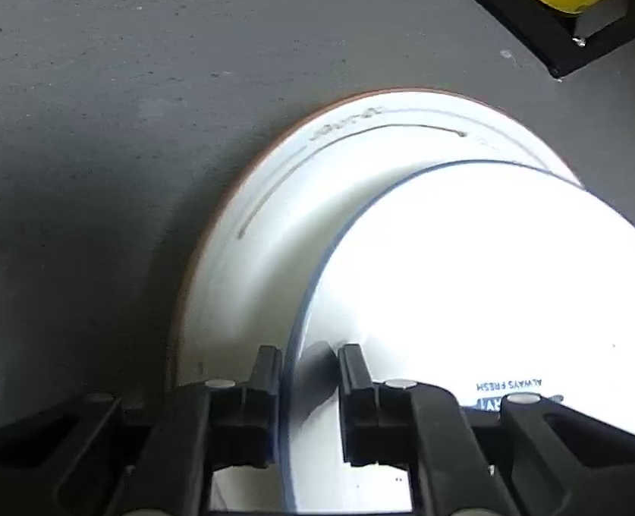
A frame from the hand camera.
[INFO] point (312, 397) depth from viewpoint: 0.142 meters.
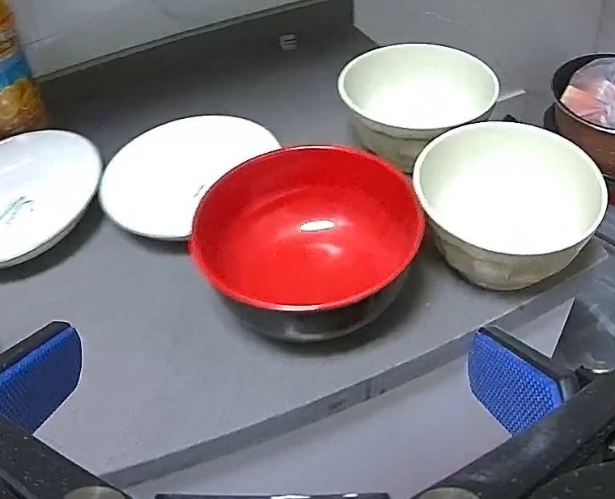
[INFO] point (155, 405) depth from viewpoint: 0.405 meters.
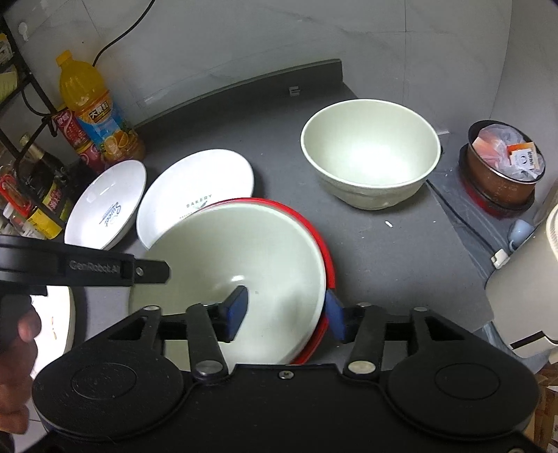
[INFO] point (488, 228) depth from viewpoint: 0.463 meters.
